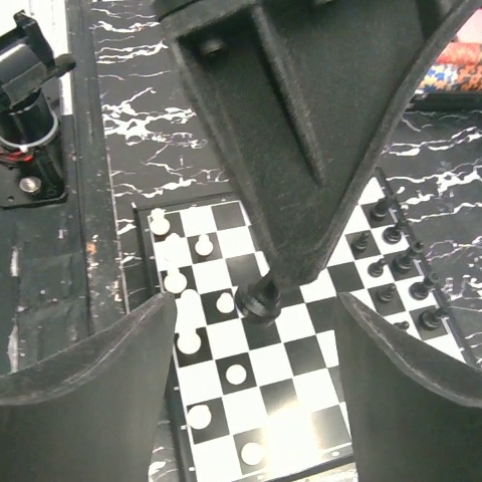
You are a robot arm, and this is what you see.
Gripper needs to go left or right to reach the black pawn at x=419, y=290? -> right
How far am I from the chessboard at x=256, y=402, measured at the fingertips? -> roughly 24.6 centimeters
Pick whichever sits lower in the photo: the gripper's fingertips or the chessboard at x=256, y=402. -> the chessboard at x=256, y=402
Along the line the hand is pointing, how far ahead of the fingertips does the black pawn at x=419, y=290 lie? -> roughly 16.3 centimeters
